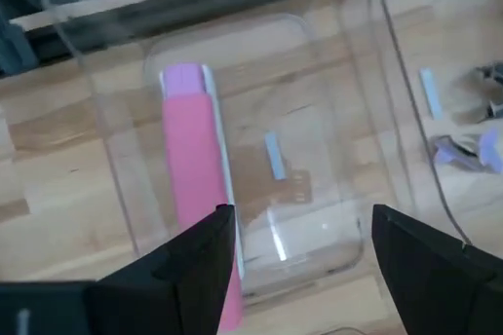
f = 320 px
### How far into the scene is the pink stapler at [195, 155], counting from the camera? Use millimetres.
From the look of it, the pink stapler at [195, 155] is 196 millimeters from the camera.

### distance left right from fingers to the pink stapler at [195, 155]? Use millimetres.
The off-center distance of the pink stapler at [195, 155] from the gripper centerline is 61 millimeters to the left.

